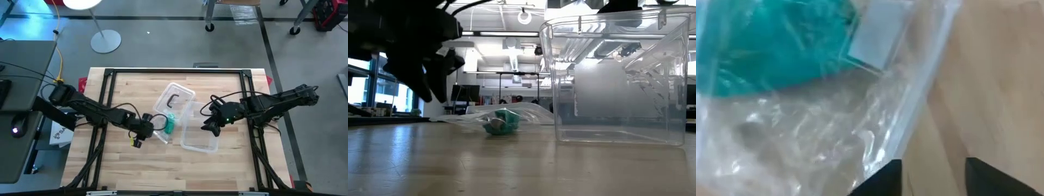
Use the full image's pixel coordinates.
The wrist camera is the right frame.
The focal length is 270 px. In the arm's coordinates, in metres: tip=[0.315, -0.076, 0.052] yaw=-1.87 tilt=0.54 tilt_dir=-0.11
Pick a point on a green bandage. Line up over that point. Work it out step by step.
Green bandage: pixel (765, 33)
Going straight down, the gripper lands at: (936, 171)
Offset right in the image ≈ -0.110 m
Offset up in the image ≈ 0.089 m
Image right, in the arm's axes = (cos(yaw), sin(yaw)) = (cos(-1.87), sin(-1.87)) = (-0.295, -0.956)
Image up, in the arm's axes = (-sin(yaw), cos(yaw)) = (0.956, -0.295)
Move = offset right × image right + offset up × image up = -0.110 × (-0.295, -0.956) + 0.089 × (0.956, -0.295) = (0.118, 0.079) m
Target = tip + move = (0.315, -0.076) + (0.118, 0.079) = (0.433, 0.003) m
Length of the move = √(0.118² + 0.079²) = 0.142 m
Lined up before moving (within 0.02 m)? 0.142 ≥ 0.02, so no
